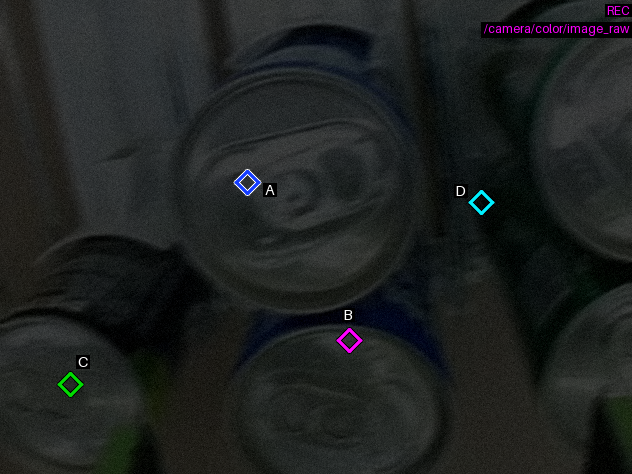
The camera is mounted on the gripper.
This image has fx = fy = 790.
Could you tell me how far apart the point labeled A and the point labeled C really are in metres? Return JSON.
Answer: {"result_m": 0.082}
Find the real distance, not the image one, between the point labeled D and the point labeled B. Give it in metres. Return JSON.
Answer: {"result_m": 0.129}
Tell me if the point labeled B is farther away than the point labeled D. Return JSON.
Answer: {"result": false}
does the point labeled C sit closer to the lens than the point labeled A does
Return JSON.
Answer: {"result": false}
